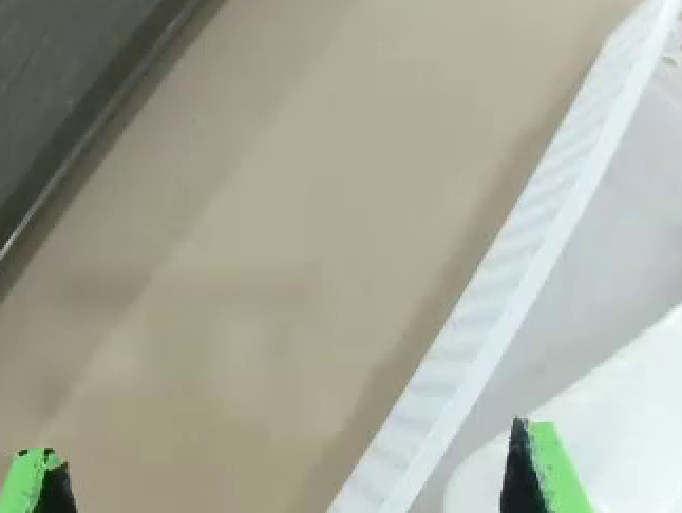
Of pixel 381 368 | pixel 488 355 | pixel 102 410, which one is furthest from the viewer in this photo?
pixel 381 368

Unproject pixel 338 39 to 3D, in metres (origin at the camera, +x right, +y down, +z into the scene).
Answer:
(0.000, -0.078, 0.267)

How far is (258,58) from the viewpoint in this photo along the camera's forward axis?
0.260 meters

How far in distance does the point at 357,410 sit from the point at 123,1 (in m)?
0.162

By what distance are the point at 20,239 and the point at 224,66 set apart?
0.299 feet

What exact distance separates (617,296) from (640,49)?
10.1 centimetres

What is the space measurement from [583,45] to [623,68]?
0.066 metres

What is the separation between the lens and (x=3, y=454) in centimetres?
22.7

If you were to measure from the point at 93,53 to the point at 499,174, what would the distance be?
0.149 meters

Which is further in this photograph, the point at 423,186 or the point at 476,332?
the point at 423,186

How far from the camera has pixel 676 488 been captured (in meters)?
0.272

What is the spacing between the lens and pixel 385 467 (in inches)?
8.30

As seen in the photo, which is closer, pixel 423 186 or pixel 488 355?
pixel 488 355

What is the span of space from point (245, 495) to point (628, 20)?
0.222m

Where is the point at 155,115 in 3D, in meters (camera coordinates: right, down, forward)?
(-0.062, -0.048, 0.250)

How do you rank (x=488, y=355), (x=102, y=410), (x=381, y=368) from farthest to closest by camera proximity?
(x=381, y=368)
(x=102, y=410)
(x=488, y=355)

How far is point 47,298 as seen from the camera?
0.236 meters

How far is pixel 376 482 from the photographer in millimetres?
210

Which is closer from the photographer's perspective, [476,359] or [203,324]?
[476,359]

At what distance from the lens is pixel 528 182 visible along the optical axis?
0.906ft

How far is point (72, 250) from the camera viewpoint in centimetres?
23.9

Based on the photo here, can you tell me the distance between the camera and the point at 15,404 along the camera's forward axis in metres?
0.230

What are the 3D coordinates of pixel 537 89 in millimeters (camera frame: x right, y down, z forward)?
(75, -64, 282)
